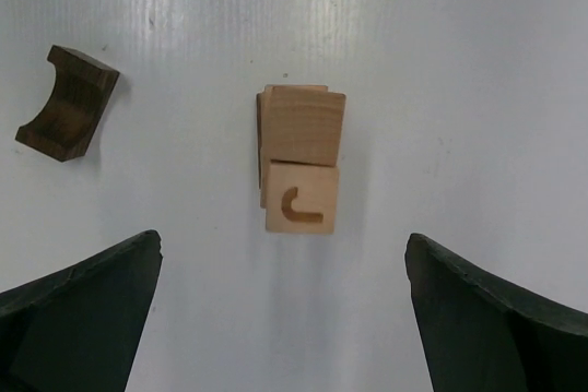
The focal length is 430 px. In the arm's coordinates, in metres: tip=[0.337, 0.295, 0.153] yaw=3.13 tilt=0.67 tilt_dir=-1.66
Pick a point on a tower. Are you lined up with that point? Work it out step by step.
Tower: pixel (303, 153)
Where the gripper would land if it went straight down: (280, 216)
Offset right in the picture: about 0.009 m
Offset up in the picture: about 0.026 m
Picture right, in the arm's axes = (cos(yaw), sin(yaw)) = (cos(3.13), sin(3.13)) = (-1.000, 0.012)
Picture up, in the arm's axes = (-sin(yaw), cos(yaw)) = (-0.012, -1.000)
Move = offset right * picture right + offset up * picture up = 0.009 * (-1.000, 0.012) + 0.026 * (-0.012, -1.000) = (-0.009, -0.026) m
New position = tip + move = (0.337, 0.295) + (-0.009, -0.026) = (0.328, 0.269) m
Distance to move = sqrt((-0.009)^2 + (-0.026)^2) = 0.028 m
Lined up (within 0.02 m)? 0.028 >= 0.02, so no
